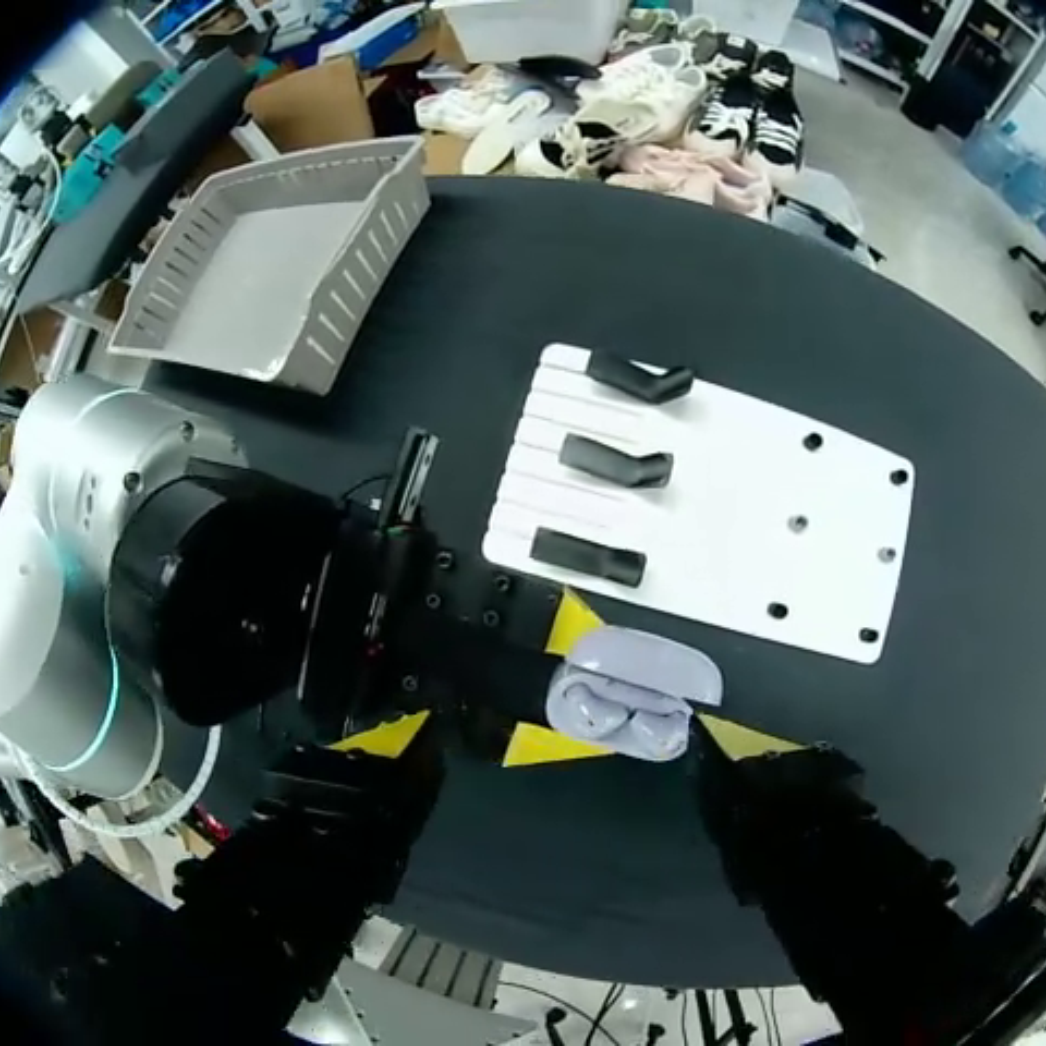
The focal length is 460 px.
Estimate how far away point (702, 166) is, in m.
0.479
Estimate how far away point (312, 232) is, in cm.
34.4
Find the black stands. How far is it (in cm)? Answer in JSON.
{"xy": [613, 463], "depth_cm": 27.6}
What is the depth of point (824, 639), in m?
0.282
